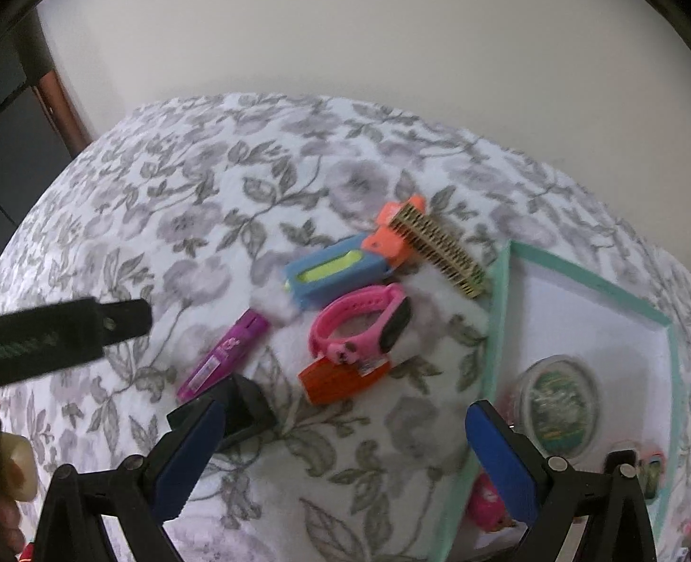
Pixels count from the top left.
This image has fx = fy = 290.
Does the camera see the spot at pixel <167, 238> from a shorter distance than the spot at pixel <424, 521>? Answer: No.
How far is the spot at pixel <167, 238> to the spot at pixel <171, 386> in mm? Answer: 146
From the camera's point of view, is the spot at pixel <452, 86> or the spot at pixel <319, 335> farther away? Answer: spot at pixel <452, 86>
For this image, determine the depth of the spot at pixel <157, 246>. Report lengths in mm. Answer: 237
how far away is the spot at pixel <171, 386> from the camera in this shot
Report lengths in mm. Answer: 169
